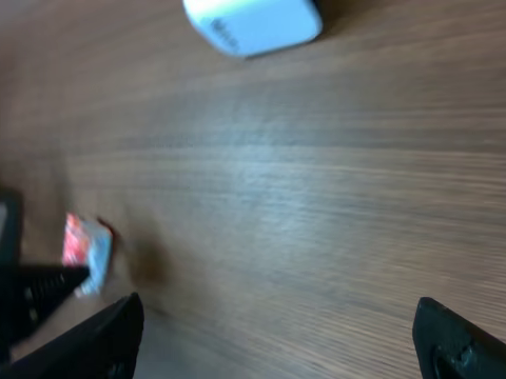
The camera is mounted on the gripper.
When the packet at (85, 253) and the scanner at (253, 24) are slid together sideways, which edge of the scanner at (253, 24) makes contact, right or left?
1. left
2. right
1

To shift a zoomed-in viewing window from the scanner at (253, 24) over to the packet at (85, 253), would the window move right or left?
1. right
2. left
2

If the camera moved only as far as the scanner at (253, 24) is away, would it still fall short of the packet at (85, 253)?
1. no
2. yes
2

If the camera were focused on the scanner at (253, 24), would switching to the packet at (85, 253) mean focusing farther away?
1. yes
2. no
1

